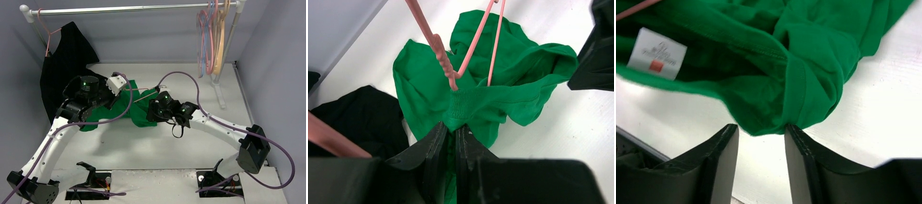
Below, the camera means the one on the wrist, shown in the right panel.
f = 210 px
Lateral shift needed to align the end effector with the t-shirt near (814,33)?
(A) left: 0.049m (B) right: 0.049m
B
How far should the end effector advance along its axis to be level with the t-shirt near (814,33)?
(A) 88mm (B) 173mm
A
